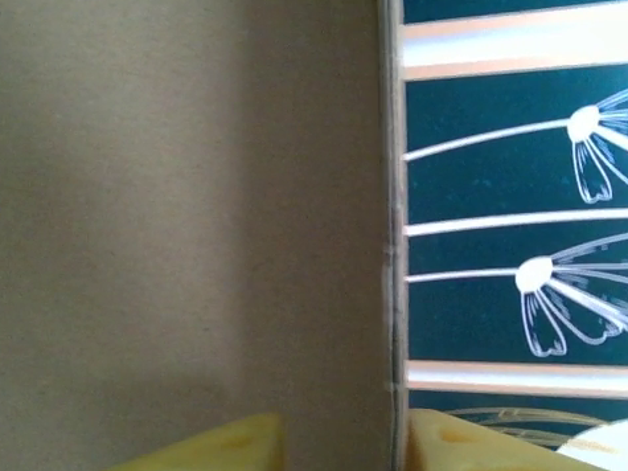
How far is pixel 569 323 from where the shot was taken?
0.511 m

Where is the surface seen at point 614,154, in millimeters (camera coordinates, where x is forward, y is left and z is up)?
(423, -248, 67)

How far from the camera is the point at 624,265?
46.8 cm

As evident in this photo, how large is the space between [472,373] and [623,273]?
18.9 cm

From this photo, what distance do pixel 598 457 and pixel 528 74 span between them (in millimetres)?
457

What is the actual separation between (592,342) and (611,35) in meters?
0.295

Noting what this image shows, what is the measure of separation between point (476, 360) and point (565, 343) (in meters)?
0.092

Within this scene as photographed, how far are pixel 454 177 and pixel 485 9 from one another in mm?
139

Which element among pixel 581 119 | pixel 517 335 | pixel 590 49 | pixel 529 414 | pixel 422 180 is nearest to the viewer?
pixel 590 49

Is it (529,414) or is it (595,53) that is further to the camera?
(529,414)

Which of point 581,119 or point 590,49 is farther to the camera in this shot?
point 581,119

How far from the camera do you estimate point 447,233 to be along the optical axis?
1.614 ft

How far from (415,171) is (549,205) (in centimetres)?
12.2

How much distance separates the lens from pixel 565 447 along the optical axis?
0.594 metres

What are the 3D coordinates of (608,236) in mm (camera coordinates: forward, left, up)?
(458, -264, -1)

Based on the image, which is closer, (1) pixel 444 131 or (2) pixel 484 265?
(1) pixel 444 131

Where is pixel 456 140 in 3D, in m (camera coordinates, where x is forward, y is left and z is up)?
(0.447, -0.123, 0.081)

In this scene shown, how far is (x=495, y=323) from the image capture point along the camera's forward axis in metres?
0.530

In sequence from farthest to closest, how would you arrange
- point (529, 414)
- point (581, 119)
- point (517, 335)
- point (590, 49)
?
point (529, 414) → point (517, 335) → point (581, 119) → point (590, 49)

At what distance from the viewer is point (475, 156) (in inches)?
17.72

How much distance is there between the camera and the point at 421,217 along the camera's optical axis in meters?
0.490

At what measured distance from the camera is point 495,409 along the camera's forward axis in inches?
23.18

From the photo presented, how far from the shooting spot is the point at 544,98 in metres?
0.414
